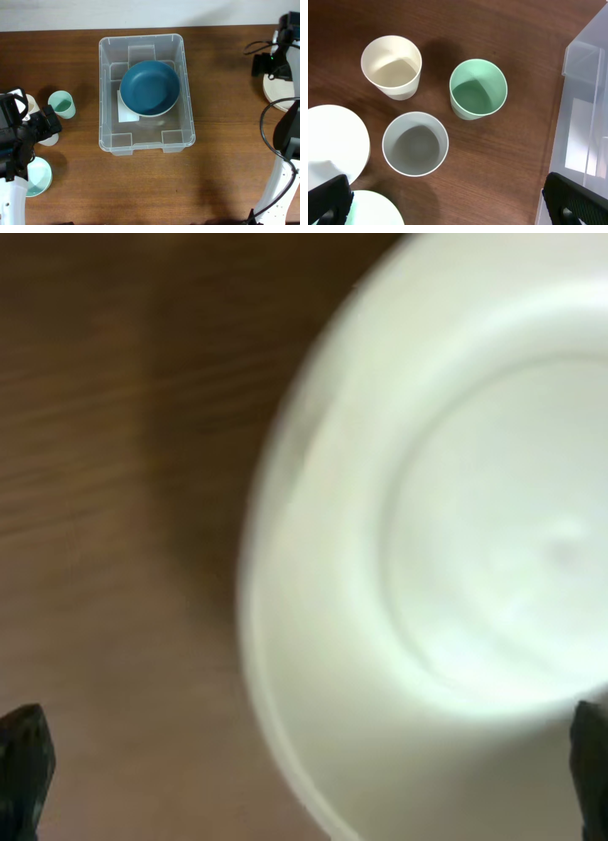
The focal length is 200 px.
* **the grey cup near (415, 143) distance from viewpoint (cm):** 31.8
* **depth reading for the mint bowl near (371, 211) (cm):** 28.9
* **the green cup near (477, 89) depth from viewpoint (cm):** 34.3
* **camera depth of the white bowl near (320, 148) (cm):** 30.0
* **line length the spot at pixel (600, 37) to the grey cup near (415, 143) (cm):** 30.0
